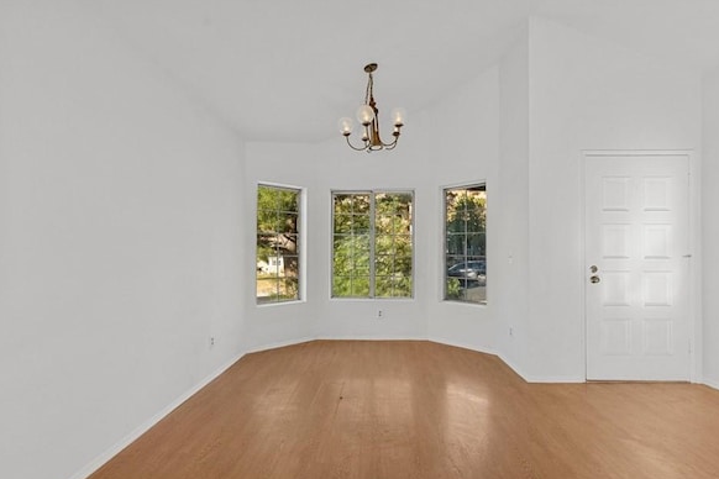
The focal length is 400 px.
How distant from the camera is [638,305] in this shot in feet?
12.6

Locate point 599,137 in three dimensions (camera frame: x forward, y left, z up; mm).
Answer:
(3882, -2353, 996)

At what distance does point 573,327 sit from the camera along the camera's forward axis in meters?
3.82

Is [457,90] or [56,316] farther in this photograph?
[457,90]

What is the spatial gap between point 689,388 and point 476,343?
212 cm

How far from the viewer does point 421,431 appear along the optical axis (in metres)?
2.77

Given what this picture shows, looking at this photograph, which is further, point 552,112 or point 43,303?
point 552,112

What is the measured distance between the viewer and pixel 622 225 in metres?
3.87

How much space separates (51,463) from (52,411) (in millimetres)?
256

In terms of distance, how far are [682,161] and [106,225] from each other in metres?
4.93

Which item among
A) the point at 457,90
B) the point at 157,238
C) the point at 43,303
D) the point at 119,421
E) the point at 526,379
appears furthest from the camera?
the point at 457,90

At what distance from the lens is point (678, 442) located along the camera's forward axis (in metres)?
2.58

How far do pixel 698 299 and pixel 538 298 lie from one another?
1538 millimetres

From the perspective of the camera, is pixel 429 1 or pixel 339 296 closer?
pixel 429 1

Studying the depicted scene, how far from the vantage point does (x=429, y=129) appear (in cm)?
564

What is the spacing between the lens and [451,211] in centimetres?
553

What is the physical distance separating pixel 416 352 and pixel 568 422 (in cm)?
223

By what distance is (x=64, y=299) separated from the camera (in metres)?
2.19

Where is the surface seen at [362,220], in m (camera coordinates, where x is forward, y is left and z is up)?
(5.89, -0.05, 0.28)

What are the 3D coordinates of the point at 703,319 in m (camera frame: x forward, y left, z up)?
(3.78, -3.31, -0.77)

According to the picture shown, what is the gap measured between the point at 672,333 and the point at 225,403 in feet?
13.8

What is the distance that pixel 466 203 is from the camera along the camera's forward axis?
5368 mm

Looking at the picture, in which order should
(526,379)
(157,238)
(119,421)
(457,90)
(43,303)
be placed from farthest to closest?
1. (457,90)
2. (526,379)
3. (157,238)
4. (119,421)
5. (43,303)
